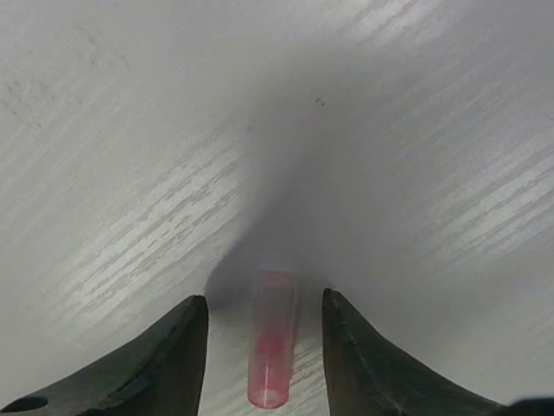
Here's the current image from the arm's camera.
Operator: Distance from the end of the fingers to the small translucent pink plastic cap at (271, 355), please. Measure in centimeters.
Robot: approximately 1.8 centimeters
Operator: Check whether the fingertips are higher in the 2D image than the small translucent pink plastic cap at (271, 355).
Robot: yes
